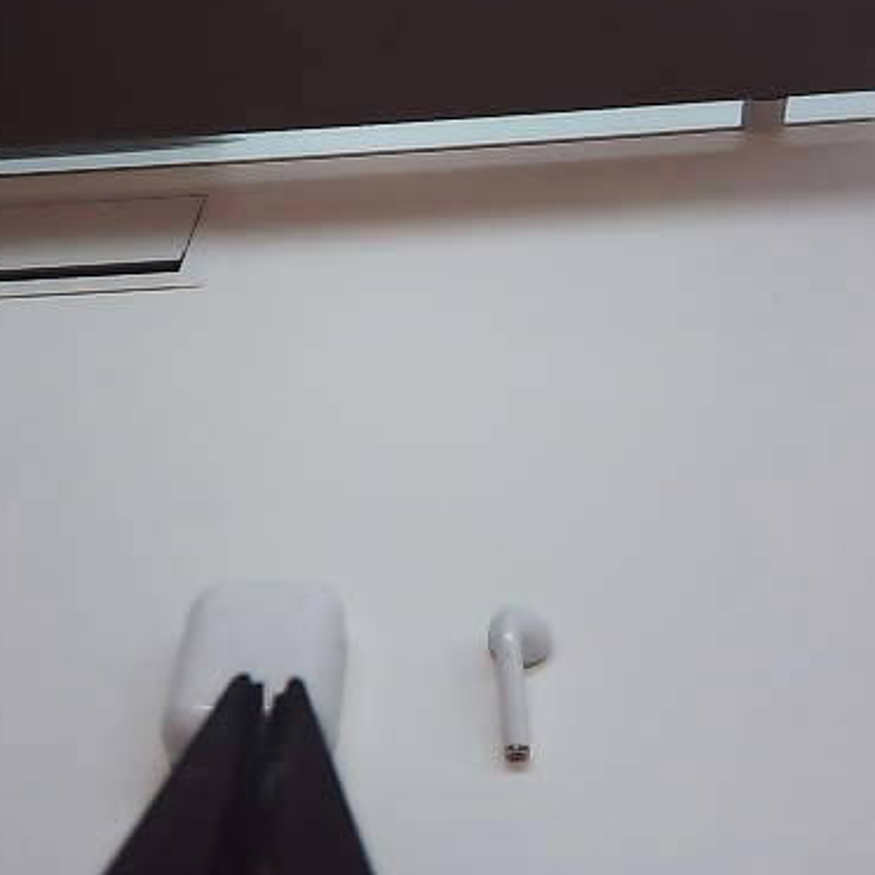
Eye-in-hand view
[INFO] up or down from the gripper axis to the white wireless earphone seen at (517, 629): down
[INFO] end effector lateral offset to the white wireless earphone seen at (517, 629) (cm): 4.6 to the right
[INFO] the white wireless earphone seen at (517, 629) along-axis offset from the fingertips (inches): 5.6
